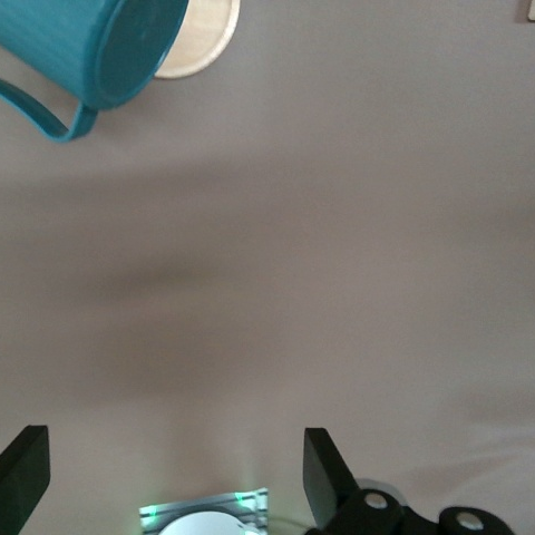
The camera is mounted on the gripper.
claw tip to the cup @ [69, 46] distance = 0.183 metres
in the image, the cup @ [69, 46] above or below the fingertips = above
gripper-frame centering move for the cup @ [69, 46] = 0.055 metres to the left; 0.166 metres up
